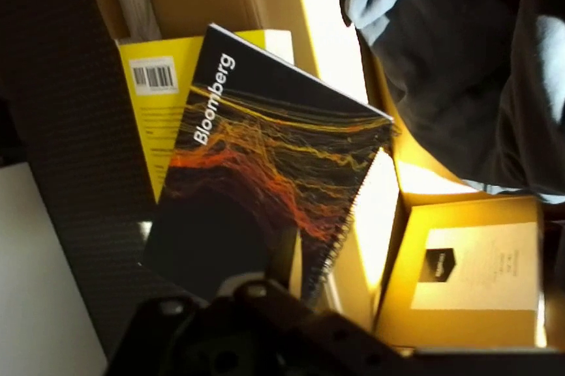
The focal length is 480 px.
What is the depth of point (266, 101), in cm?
34.8
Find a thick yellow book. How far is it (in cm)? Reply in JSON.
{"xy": [158, 62], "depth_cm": 37.5}
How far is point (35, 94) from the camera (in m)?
1.375
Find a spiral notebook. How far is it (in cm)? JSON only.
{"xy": [280, 141], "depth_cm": 35.6}
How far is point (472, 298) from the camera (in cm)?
49.7
